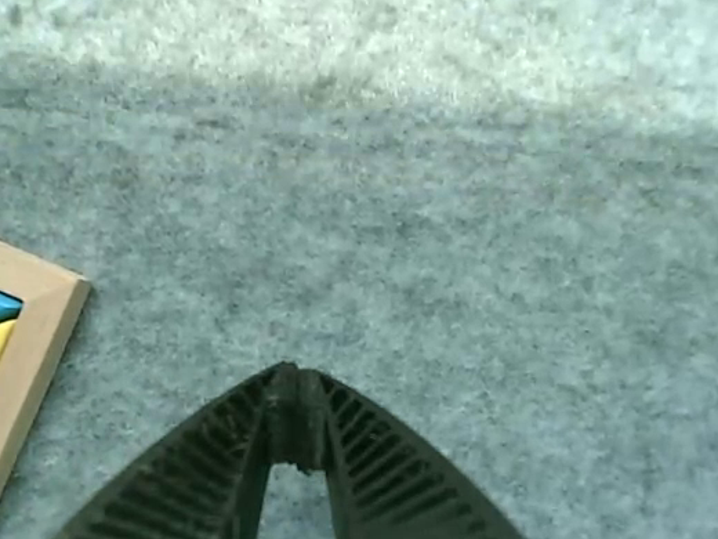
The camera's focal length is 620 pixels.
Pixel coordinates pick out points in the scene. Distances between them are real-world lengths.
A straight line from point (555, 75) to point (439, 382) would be 3 inches long.
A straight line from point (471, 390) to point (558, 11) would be 4 inches long.
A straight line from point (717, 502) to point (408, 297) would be 3 inches long.
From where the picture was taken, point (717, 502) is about 6 inches away.
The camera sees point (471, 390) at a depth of 6 inches.
